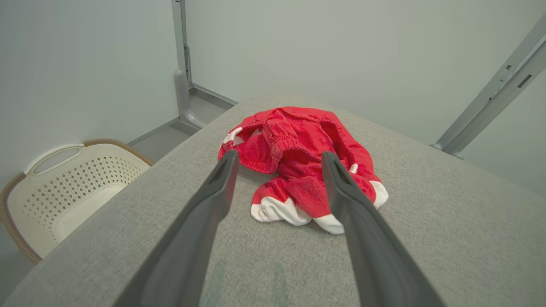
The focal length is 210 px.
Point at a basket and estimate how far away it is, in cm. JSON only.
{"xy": [64, 187], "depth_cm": 46.7}
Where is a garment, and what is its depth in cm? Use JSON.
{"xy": [299, 149], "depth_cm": 19.7}
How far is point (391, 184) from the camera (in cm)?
26.5
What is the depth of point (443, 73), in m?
0.53
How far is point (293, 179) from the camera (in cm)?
20.4
